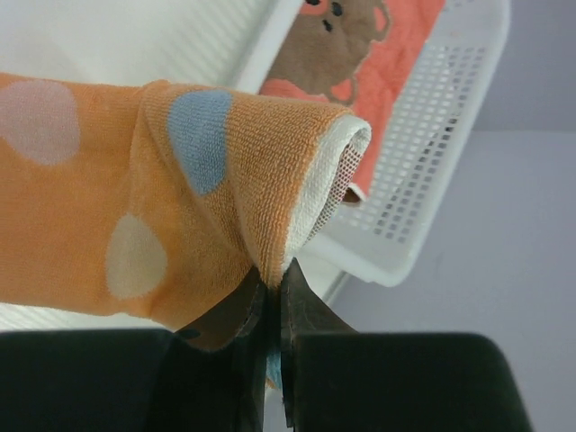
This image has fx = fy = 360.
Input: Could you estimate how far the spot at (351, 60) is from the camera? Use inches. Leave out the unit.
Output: 11.0
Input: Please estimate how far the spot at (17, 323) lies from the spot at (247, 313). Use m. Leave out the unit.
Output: 0.237
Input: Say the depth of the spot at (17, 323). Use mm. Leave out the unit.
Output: 239
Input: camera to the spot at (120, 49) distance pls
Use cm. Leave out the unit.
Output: 24.4
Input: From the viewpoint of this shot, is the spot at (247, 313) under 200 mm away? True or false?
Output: true
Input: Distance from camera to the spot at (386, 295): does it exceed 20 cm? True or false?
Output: true
